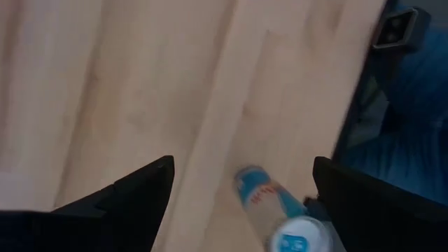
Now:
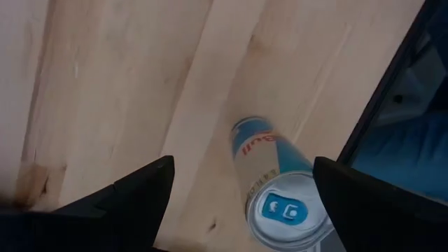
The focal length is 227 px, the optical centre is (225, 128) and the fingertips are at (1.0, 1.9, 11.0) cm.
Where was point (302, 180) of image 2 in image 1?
[303, 223]
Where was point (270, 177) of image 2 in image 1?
[280, 222]
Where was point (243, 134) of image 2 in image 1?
[247, 184]
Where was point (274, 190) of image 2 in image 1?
[285, 232]
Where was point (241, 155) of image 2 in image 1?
[251, 205]
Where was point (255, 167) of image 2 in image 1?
[267, 216]
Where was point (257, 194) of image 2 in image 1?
[273, 236]
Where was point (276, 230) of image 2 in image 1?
out of view
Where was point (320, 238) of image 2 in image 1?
out of view
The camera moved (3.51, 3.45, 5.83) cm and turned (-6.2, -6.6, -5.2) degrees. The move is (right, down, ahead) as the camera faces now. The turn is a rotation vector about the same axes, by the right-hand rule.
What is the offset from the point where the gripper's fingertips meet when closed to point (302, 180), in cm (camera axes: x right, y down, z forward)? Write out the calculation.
In image 1: (303, 223)
Lens distortion: small
Corrected for the turn = (303, 223) rotated by (6.2, 6.6, 5.2) degrees = (322, 207)
Shift in y = 207 - 180 = 27 px
Pixels from centre = 207 - 128 = 79 px
Depth = (focal length · move down - pixels from centre · move ahead) / shift = (227 · 3.45 - 79 · 5.83) / 27 = (783.15 - 460.57) / 27 = 322.58 / 27 = 11.9 cm
Right of the camera = (x - centre x) · depth / focal length = (302 - 225) · 11.9 / 227 = 4.0 cm
Down from the camera = (y - centre y) · depth / focal length = (180 - 128) · 11.9 / 227 = 2.7 cm
From the fingertips = (right, down, depth) - fingertips = (4.0, 2.7, 11.9) - (1.0, 1.9, 11.0) = (3.0, 0.8, 0.9) cm
Between the fingers? maybe
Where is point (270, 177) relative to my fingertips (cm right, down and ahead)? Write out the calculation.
In image 1: (280, 222)
Lens distortion: small
Corrected for the turn = (280, 222) rotated by (6.2, 6.6, 5.2) degrees = (298, 203)
Shift in x = 298 - 270 = 28 px
Pixels from centre = 298 - 225 = 73 px
Depth = (focal length · move right - pixels from centre · move ahead) / shift = (227 · 3.51 - 73 · 5.83) / 28 = (796.77 - 425.59) / 28 = 371.18 / 28 = 13.3 cm
Right of the camera = (x - centre x) · depth / focal length = (270 - 225) · 13.3 / 227 = 2.6 cm
Down from the camera = (y - centre y) · depth / focal length = (177 - 128) · 13.3 / 227 = 2.9 cm
From the fingertips = (right, down, depth) - fingertips = (2.6, 2.9, 13.3) - (1.0, 1.9, 11.0) = (1.6, 1.0, 2.3) cm
Between the fingers? no
